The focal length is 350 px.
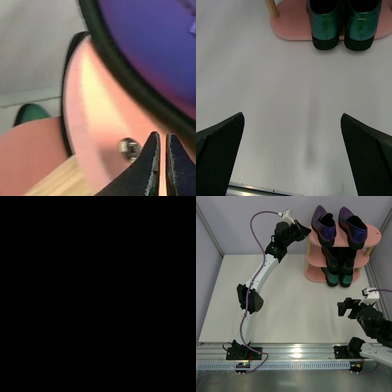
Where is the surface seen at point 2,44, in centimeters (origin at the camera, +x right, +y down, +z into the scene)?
(-11.2, -6.4, 45.0)

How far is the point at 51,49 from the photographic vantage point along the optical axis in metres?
0.51

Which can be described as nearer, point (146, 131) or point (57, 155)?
point (146, 131)

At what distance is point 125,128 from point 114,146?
0.01m

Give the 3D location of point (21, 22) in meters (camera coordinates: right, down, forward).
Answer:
(-0.086, -0.087, 0.426)

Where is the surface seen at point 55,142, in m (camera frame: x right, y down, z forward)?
(-0.039, 0.042, 0.346)

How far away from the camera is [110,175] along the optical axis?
0.15m

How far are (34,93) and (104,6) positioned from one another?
427 mm

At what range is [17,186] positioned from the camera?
30.5cm

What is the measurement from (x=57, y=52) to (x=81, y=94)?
0.37 metres

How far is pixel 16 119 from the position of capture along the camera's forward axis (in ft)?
1.65

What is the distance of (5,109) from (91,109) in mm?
423

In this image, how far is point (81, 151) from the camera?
15.6 centimetres

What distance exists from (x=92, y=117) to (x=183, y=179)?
0.07m

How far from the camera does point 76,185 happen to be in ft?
0.54

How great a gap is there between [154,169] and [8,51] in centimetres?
39.5

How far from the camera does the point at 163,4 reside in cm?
16.8

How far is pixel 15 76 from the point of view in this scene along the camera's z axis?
0.53 metres

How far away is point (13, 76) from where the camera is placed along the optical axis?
0.53 m
